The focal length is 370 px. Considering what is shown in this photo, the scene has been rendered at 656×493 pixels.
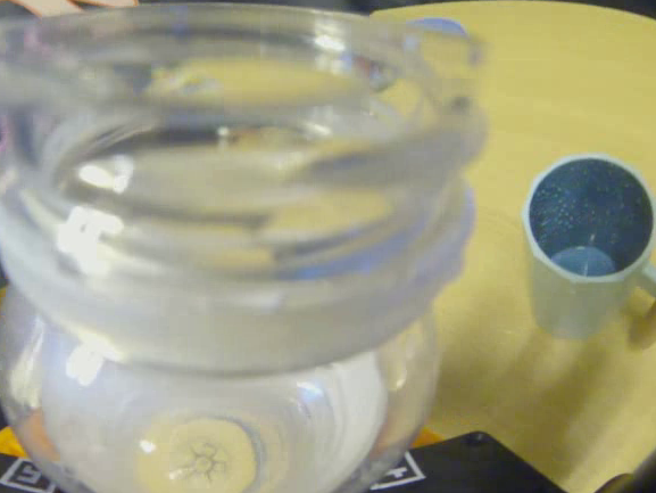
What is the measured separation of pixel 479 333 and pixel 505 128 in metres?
0.24

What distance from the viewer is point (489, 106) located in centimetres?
37.8

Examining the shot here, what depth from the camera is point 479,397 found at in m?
0.22

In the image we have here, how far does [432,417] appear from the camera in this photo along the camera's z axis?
0.23 m

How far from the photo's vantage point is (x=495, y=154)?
1.116ft

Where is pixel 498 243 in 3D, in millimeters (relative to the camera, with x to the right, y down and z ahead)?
(144, -1, 287)

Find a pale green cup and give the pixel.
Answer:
(586, 249)

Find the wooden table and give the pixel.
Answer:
(570, 89)

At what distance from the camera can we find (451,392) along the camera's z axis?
23.1 cm

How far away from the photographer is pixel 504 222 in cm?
29.5

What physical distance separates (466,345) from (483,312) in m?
0.03

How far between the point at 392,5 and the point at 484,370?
0.89 m

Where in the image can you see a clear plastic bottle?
[218, 261]

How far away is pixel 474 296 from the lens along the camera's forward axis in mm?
271

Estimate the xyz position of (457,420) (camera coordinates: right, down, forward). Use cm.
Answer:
(9.7, 13.0, 21.6)

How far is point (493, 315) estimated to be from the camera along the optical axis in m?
0.25
